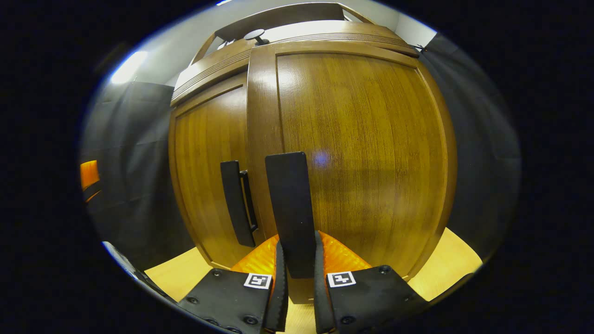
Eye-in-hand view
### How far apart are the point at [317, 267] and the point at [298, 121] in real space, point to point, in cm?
13.5 cm.

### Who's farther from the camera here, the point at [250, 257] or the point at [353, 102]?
The point at [353, 102].

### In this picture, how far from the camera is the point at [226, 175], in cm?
13.3 cm.

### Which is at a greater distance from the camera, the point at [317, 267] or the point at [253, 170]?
The point at [253, 170].

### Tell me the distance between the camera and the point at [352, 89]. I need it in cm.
11.6 cm.

